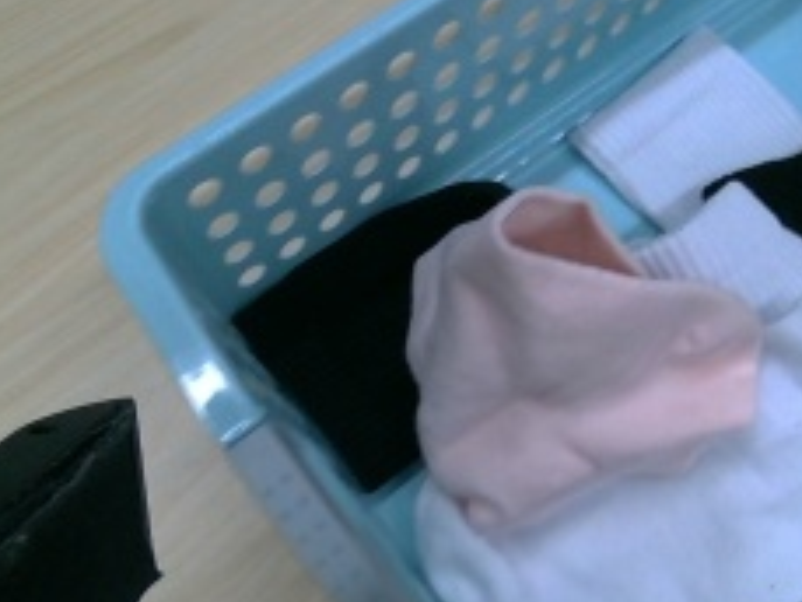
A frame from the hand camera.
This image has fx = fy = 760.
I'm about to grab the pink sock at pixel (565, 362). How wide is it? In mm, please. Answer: Roughly 78 millimetres.
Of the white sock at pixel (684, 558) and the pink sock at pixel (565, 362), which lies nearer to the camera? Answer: The pink sock.
